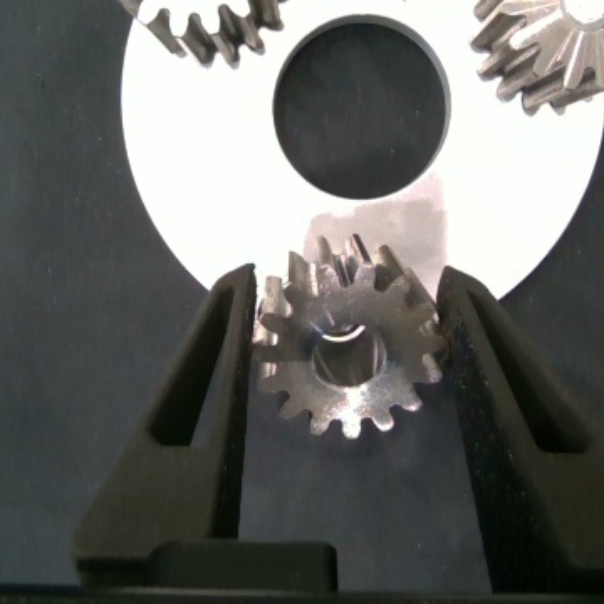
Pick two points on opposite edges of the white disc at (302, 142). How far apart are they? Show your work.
Physical size ≈ 13.4 cm
Opposite edges: (125, 138), (596, 151)
Apparent size = √((596 − 125)² + (151 − 138)²) = 471 px
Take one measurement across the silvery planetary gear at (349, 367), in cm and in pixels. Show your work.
Physical size ≈ 4.6 cm
Opposite edges: (349, 239), (349, 437)
Apparent size = 437 − 239 = 198 px
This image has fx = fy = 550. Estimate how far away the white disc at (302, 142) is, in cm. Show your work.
Distance from the camera = focal length × physical size ÷ apparent size = 550 × 13.4 ÷ 471 = 15.6 cm
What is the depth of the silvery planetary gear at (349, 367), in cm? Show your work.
Distance from the camera = focal length × physical size ÷ apparent size = 550 × 4.6 ÷ 198 = 12.8 cm
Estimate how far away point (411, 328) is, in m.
0.116
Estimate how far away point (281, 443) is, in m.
0.179
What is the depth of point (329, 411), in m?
0.122
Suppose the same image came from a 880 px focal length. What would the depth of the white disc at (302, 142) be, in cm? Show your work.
Distance from the camera = focal length × physical size ÷ apparent size = 880 × 13.4 ÷ 471 = 25.0 cm
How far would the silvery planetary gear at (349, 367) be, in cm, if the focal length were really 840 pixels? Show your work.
Distance from the camera = focal length × physical size ÷ apparent size = 840 × 4.6 ÷ 198 = 19.5 cm
